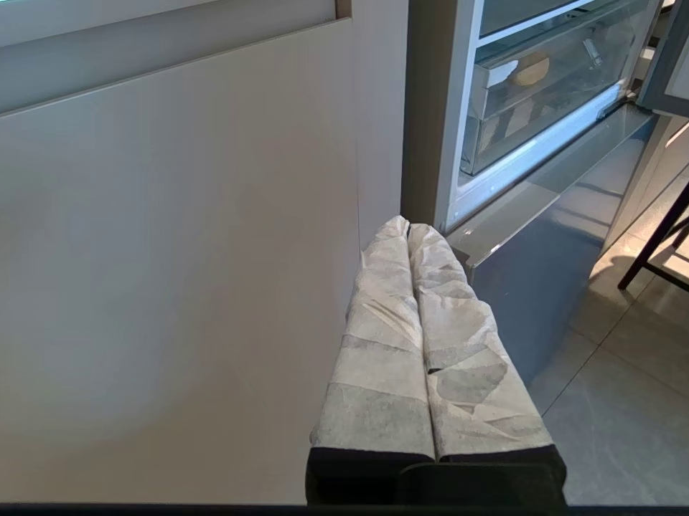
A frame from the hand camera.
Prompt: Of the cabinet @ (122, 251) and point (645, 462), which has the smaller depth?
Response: The cabinet @ (122, 251).

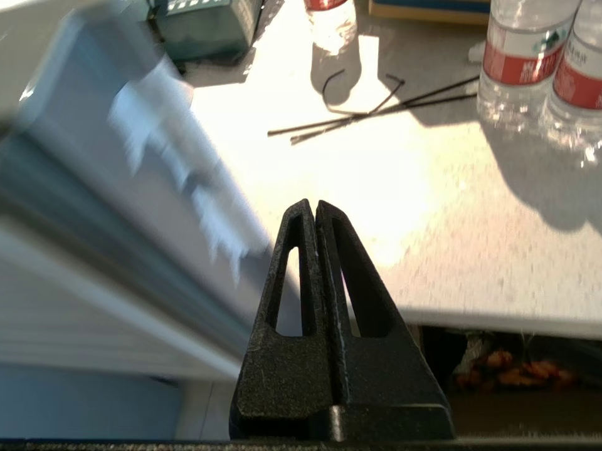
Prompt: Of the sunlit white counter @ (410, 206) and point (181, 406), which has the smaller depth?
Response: The sunlit white counter @ (410, 206).

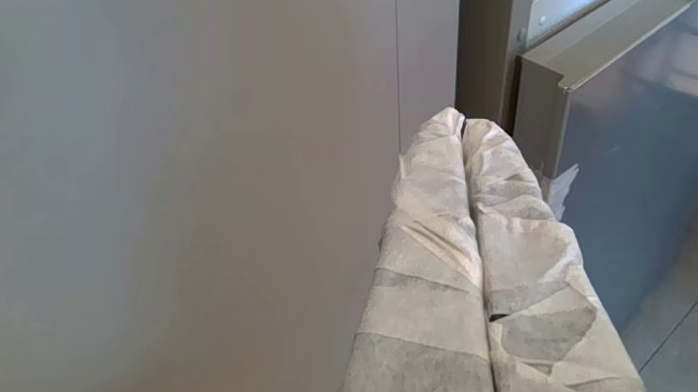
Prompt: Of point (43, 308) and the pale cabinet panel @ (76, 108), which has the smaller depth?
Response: The pale cabinet panel @ (76, 108).

